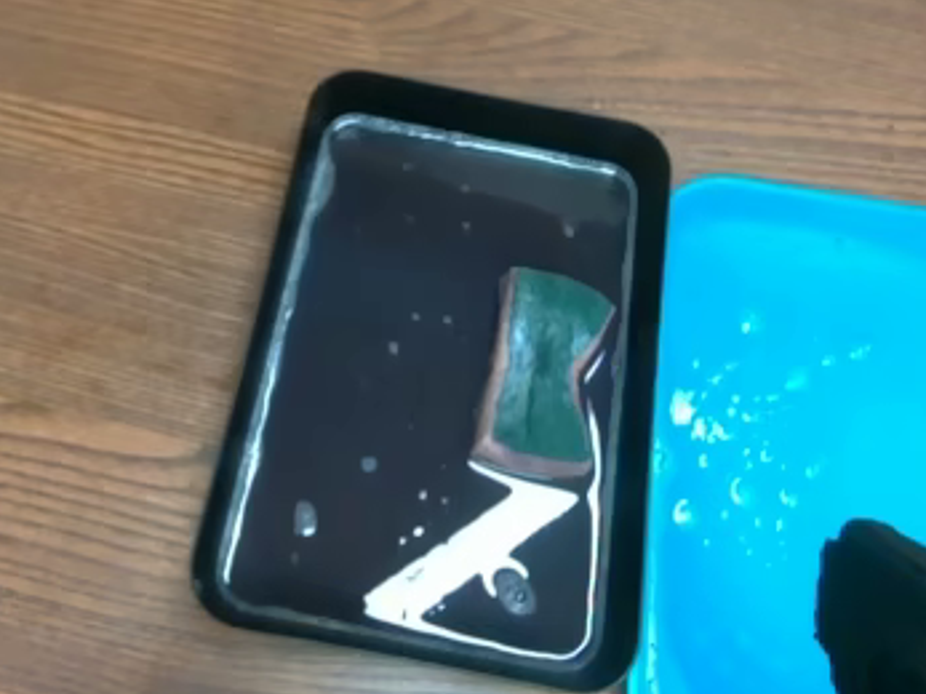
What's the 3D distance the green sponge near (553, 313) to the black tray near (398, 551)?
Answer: Approx. 13.0 cm.
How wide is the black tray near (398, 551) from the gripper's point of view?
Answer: Approx. 19.1 cm.
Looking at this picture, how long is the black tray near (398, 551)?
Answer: Approx. 26.8 cm.
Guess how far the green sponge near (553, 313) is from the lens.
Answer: Approx. 41.0 cm.
